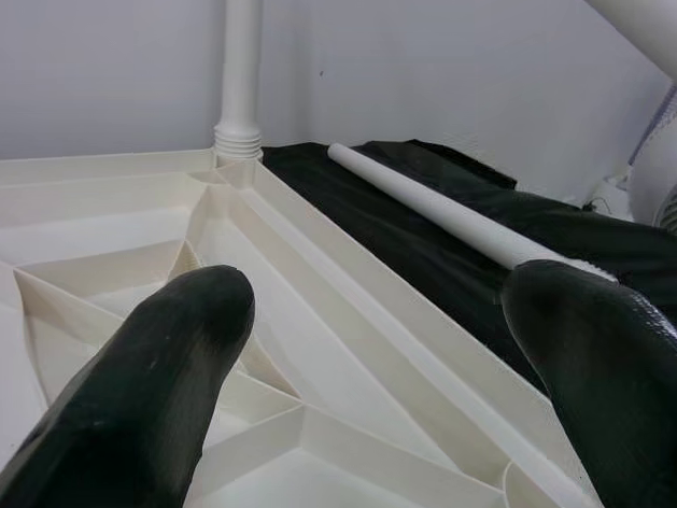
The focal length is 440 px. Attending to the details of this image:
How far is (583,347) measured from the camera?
0.253 ft

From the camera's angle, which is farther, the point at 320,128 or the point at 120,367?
the point at 320,128

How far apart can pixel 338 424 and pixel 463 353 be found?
85mm

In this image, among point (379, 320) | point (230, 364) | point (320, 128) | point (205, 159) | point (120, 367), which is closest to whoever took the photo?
point (120, 367)

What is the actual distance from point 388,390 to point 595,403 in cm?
21.7

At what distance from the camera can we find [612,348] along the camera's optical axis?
7.1 centimetres

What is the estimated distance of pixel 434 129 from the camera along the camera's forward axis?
743mm

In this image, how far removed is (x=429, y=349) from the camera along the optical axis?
27.7 cm

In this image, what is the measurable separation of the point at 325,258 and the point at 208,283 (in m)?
0.262

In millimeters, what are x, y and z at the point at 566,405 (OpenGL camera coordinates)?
(42, -28, -80)

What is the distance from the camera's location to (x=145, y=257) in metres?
0.328

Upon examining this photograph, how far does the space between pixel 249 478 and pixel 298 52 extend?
479 mm

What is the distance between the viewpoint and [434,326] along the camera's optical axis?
0.901 feet

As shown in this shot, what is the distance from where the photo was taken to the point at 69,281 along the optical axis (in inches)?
11.32

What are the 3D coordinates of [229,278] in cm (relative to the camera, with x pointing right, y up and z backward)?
(-2.3, -0.5, -9.4)

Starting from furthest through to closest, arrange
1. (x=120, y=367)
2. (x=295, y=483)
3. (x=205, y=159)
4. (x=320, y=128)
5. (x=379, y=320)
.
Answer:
(x=320, y=128)
(x=205, y=159)
(x=379, y=320)
(x=295, y=483)
(x=120, y=367)

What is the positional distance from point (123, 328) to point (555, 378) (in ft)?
0.260

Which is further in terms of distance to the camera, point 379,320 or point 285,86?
point 285,86

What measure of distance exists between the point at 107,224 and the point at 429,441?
0.304 meters

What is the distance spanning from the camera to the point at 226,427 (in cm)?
23.0

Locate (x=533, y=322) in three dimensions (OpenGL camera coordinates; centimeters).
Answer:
(4.0, -1.4, -8.9)

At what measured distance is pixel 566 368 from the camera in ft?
0.266

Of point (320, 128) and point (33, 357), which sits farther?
point (320, 128)
